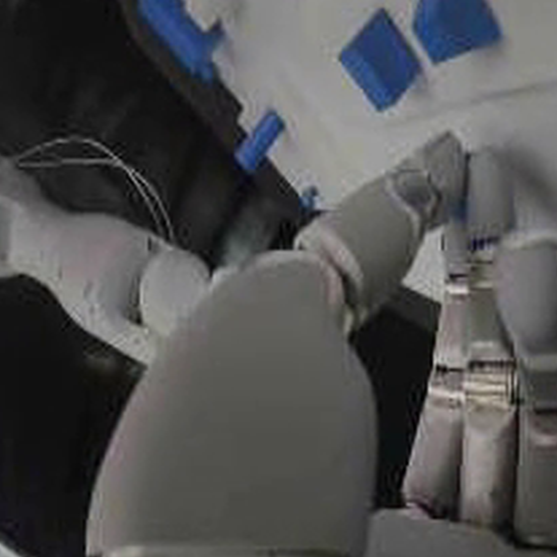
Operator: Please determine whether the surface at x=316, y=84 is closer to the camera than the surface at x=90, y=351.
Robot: yes
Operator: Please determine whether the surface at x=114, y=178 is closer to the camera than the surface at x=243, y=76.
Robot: no
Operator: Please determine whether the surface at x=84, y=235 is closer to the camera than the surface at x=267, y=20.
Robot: no
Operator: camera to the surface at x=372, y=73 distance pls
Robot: 10.1 cm
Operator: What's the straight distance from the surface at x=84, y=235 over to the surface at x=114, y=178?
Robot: 58.1 cm
